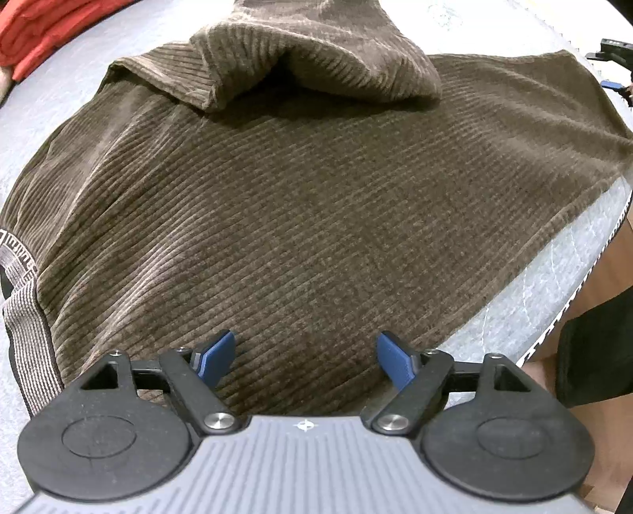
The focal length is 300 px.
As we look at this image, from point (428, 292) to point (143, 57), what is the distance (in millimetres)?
395

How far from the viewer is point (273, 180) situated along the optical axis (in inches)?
8.22

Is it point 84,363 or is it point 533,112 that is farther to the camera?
point 533,112

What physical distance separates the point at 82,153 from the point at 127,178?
0.387 feet

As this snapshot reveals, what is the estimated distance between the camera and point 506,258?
19.1cm

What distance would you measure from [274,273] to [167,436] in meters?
0.143

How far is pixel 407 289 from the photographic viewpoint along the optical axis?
0.608 feet

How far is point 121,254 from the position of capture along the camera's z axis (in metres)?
0.186

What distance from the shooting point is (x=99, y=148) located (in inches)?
8.97

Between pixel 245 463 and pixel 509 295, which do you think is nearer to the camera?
pixel 245 463

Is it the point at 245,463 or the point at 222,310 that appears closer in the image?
the point at 245,463

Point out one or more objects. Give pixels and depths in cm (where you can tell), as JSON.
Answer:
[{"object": "striped waistband", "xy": [28, 328]}, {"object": "grey mattress", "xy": [554, 316], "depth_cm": 17.5}]

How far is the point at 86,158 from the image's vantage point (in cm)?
22.7

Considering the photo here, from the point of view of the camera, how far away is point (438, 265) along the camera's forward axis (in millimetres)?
190

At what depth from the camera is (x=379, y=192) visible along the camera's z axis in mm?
207

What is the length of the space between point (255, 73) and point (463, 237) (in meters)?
0.202

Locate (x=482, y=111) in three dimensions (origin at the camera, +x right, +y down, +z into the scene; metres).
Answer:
(0.179, -0.155, 0.238)

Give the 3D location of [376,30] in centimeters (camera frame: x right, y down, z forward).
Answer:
(8.1, -28.6, 27.4)
